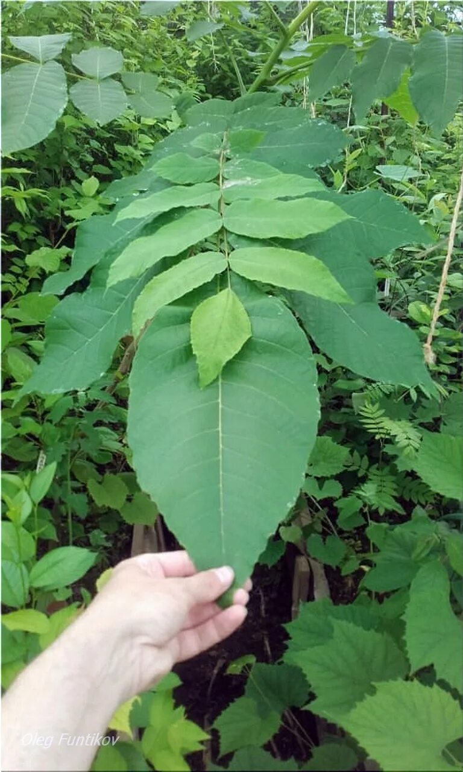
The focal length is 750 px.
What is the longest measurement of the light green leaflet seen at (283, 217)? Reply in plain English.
Taking its longest dimension, the light green leaflet seen at (283, 217) measures about 5.0 in.
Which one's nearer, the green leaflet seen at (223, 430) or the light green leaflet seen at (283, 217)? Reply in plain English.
Looking at the green leaflet seen at (223, 430) and the light green leaflet seen at (283, 217), what sits nearer the lens is the green leaflet.
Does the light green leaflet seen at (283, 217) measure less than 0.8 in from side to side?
No.
